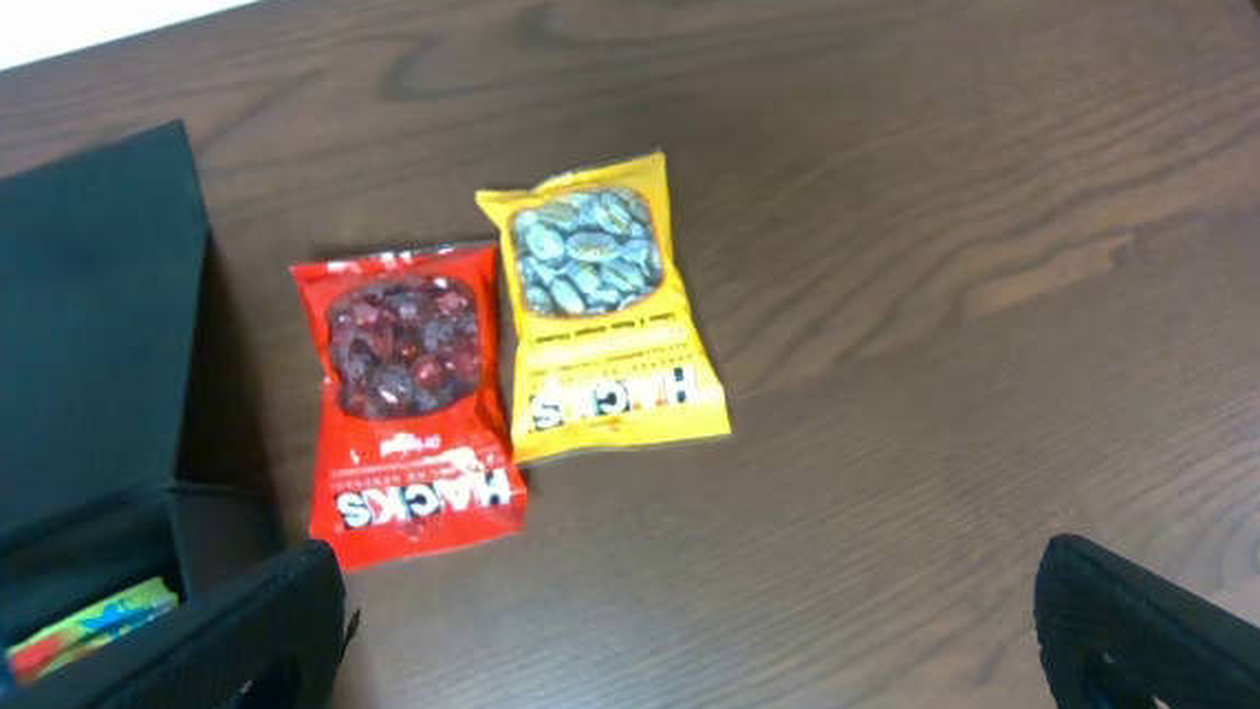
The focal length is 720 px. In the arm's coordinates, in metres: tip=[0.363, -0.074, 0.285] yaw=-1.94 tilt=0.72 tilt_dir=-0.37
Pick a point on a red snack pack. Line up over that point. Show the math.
Red snack pack: at (417, 483)
Spot straight below the gripper: (678, 562)
Error right in the picture ~ -0.133 m
Error up in the picture ~ 0.039 m
Picture right, in the arm's axes = (cos(yaw), sin(yaw)) = (cos(-1.94), sin(-1.94)) = (-0.361, -0.933)
Picture up, in the arm's axes = (-sin(yaw), cos(yaw)) = (0.933, -0.361)
Move = error right * picture right + error up * picture up = -0.133 * (-0.361, -0.933) + 0.039 * (0.933, -0.361) = (0.084, 0.110) m
Target = tip + move = (0.363, -0.074) + (0.084, 0.110) = (0.447, 0.036) m
Distance to move = sqrt(0.084**2 + 0.110**2) = 0.138 m
Lined up to begin with (within 0.02 m)? 0.138 >= 0.02, so no
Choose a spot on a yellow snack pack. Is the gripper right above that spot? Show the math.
Yellow snack pack: at (620, 388)
Spot straight below the gripper: (678, 562)
Error right in the picture ~ -0.031 m
Error up in the picture ~ 0.089 m
Picture right, in the arm's axes = (cos(yaw), sin(yaw)) = (cos(-1.94), sin(-1.94)) = (-0.361, -0.933)
Picture up, in the arm's axes = (-sin(yaw), cos(yaw)) = (0.933, -0.361)
Move = error right * picture right + error up * picture up = -0.031 * (-0.361, -0.933) + 0.089 * (0.933, -0.361) = (0.094, -0.003) m
Target = tip + move = (0.363, -0.074) + (0.094, -0.003) = (0.457, -0.077) m
Distance to move = sqrt(0.094**2 + (-0.003)**2) = 0.094 m
Lined up (within 0.02 m)? 0.094 >= 0.02, so no
